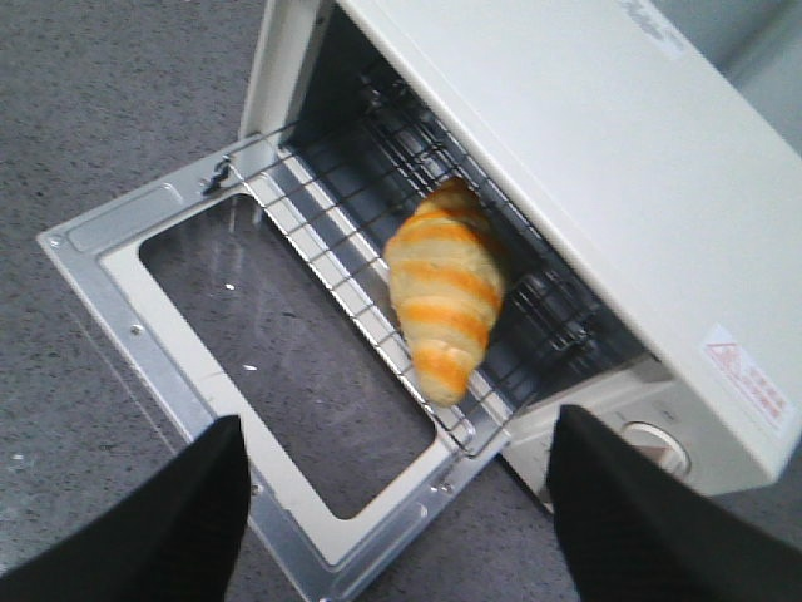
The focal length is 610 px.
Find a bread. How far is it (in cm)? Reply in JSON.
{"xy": [441, 289], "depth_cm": 35.8}
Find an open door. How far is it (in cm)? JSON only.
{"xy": [290, 415], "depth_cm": 41.5}
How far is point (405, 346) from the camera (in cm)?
41.5
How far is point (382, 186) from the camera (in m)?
0.483
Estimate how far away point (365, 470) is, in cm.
41.7
